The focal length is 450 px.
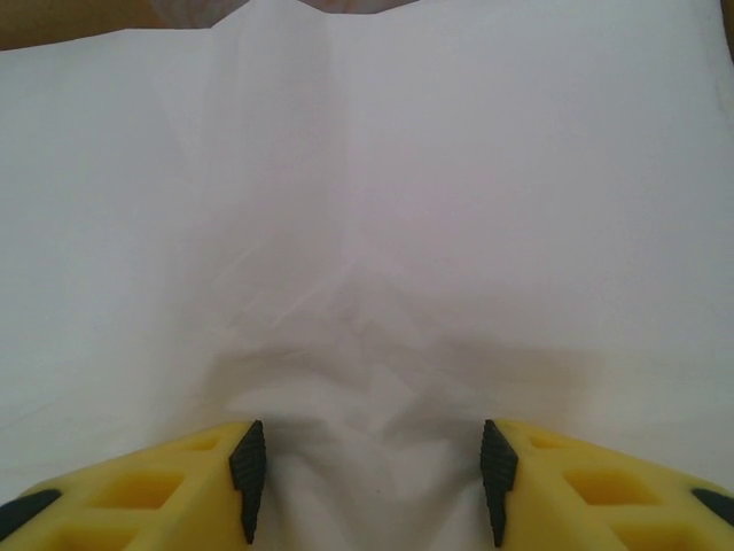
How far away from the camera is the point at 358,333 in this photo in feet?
0.291

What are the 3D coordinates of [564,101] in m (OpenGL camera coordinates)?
(0.044, 0.038, -0.101)

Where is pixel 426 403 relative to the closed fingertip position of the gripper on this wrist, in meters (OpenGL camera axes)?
(0.010, 0.009, 0.006)

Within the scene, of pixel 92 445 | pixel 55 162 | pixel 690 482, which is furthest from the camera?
pixel 55 162

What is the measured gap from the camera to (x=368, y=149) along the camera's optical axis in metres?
0.103

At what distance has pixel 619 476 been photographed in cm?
6.9

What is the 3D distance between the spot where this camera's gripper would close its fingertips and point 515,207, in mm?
57

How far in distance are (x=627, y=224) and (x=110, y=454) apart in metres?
0.113

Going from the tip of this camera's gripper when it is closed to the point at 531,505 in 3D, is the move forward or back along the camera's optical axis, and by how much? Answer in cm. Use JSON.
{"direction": "back", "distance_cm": 2.6}

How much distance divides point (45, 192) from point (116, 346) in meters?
0.044

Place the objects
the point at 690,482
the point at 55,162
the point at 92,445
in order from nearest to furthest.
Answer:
the point at 690,482 → the point at 92,445 → the point at 55,162

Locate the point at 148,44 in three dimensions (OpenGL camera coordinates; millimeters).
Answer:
(-59, 60, -117)

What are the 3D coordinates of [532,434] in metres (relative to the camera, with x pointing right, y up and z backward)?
(0.029, -0.029, -0.081)

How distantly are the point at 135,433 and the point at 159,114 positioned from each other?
75 millimetres

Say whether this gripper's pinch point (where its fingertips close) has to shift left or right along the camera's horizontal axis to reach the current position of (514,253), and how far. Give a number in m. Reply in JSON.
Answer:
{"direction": "right", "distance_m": 0.028}

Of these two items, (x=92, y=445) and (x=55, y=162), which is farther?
(x=55, y=162)

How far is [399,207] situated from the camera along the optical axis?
9.7 cm

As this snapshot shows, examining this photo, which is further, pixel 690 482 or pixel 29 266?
pixel 29 266

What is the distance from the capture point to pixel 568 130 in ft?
0.323

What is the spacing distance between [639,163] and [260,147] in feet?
0.272

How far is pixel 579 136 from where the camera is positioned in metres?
0.097

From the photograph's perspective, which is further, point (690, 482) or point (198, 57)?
point (198, 57)

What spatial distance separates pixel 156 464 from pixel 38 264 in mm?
59

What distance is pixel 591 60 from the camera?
103 millimetres

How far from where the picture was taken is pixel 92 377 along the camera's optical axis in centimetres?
9.1

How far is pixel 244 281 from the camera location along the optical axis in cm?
9.4

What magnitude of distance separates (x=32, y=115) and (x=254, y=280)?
0.077m
